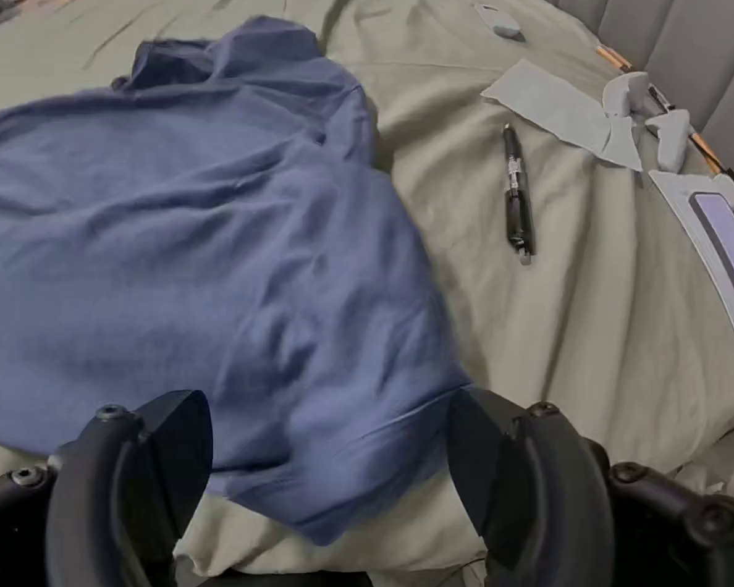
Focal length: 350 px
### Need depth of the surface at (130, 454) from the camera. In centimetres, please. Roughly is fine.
7 cm

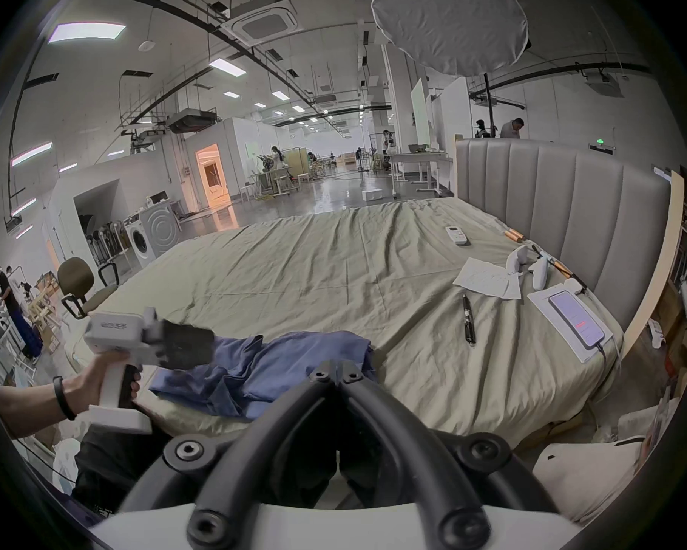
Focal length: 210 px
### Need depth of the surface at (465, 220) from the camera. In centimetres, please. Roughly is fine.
78 cm

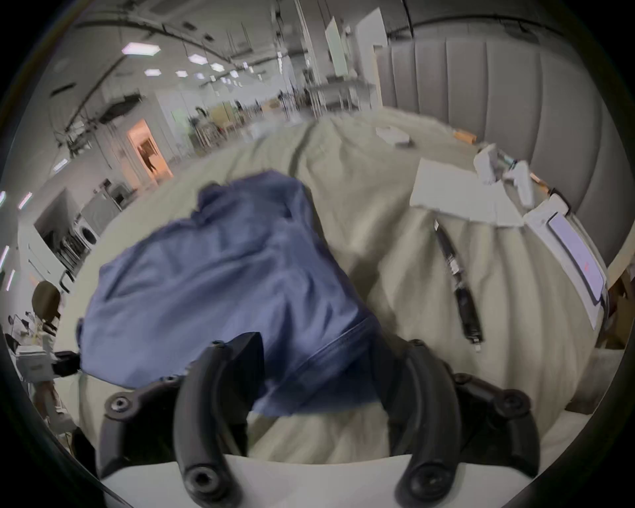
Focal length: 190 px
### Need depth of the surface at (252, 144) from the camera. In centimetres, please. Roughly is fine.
64 cm

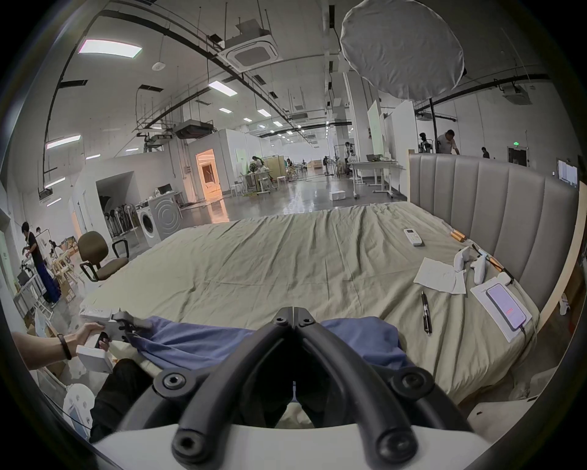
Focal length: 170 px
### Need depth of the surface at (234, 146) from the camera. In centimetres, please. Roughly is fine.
676 cm

